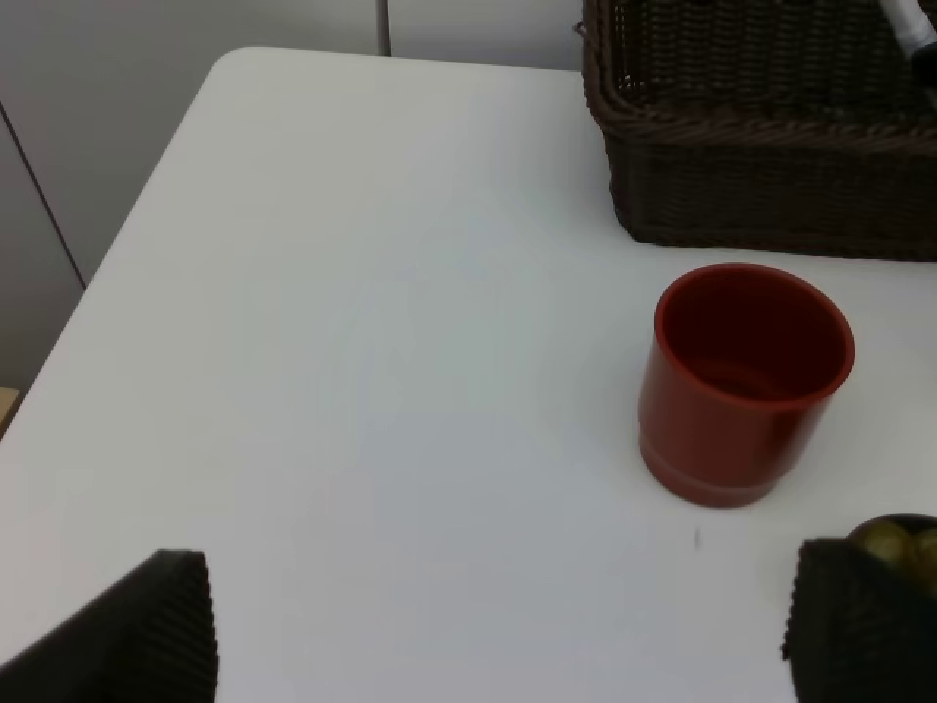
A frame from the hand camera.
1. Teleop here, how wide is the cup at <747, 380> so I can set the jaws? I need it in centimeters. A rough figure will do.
7 centimeters
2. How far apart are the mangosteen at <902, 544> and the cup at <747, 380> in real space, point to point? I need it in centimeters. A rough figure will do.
11 centimeters
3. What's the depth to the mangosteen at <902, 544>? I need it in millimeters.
344 millimeters
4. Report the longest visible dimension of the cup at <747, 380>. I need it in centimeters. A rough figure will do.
11 centimeters
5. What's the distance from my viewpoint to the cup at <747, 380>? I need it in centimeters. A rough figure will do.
43 centimeters
